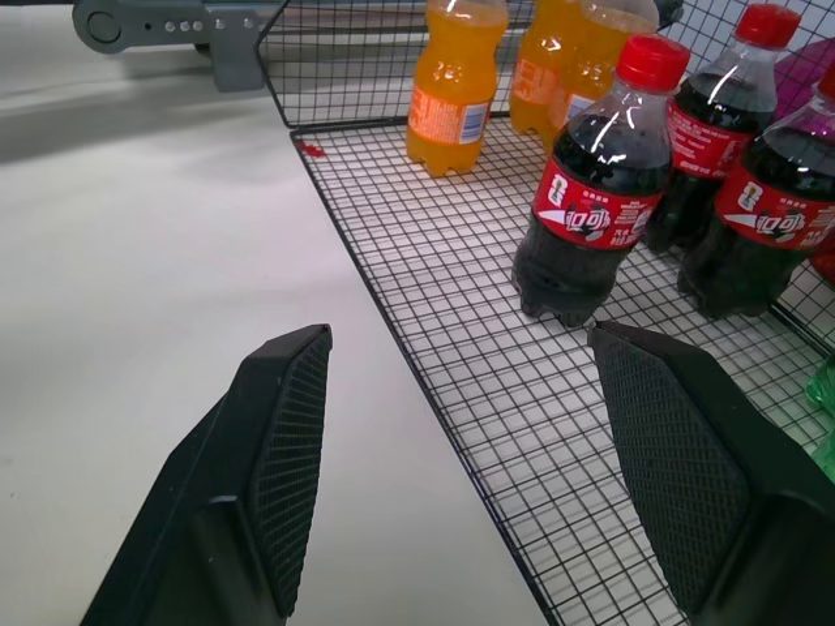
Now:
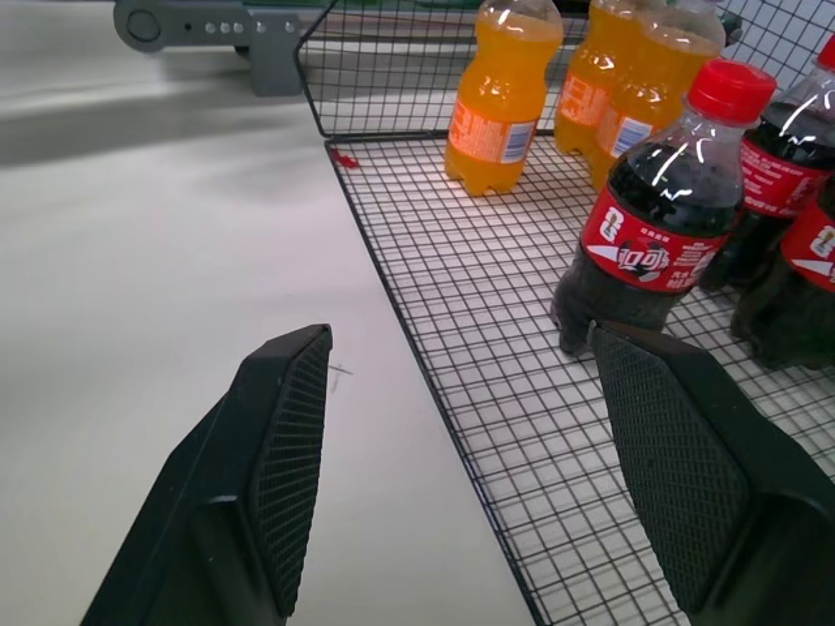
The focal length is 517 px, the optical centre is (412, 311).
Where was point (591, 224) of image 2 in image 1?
[540, 192]
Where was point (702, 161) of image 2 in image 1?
[633, 127]
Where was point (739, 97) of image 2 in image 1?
[659, 67]
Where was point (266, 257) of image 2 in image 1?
[241, 243]
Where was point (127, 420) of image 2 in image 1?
[120, 398]
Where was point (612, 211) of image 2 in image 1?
[557, 178]
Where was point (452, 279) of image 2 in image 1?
[418, 254]
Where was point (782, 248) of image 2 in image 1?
[715, 206]
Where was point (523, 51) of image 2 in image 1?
[472, 36]
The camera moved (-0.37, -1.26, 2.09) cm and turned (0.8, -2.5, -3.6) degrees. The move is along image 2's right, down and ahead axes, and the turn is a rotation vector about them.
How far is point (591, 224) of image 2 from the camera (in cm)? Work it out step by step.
In image 1: (540, 192)
Lens distortion: small
Without the rotation = (540, 192) rotated by (-0.8, 2.5, 3.6) degrees = (571, 207)
Parallax in x = 571 - 591 = -20 px
Pixels from centre = 571 - 412 = 159 px
Depth = (focal length × move right - pixels from centre × move ahead) / parallax = (517 × (-0.37) - 159 × 2.09) / (-20) = (-191.29 - 332.31) / (-20) = -523.6 / (-20) = 26.2 cm
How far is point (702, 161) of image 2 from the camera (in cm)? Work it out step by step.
In image 1: (633, 127)
Lens distortion: small
Without the rotation = (633, 127) rotated by (-0.8, 2.5, 3.6) degrees = (670, 147)
Parallax in x = 670 - 702 = -32 px
Pixels from centre = 670 - 412 = 258 px
Depth = (focal length × move right - pixels from centre × move ahead) / parallax = (517 × (-0.37) - 258 × 2.09) / (-32) = (-191.29 - 539.22) / (-32) = -730.51 / (-32) = 22.8 cm
